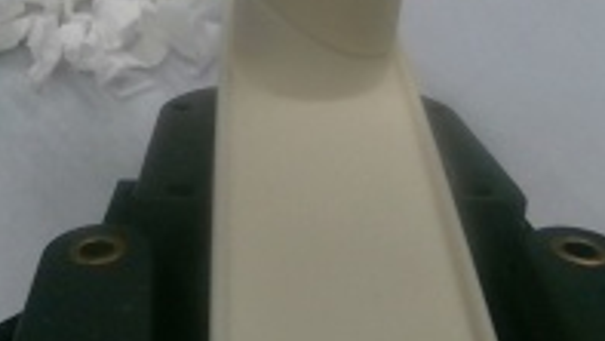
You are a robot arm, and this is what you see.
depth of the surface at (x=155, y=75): 24.1cm
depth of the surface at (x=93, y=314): 6.2cm
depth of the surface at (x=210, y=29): 25.4cm
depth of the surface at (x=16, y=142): 21.9cm
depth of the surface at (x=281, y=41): 9.3cm
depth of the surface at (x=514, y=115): 25.9cm
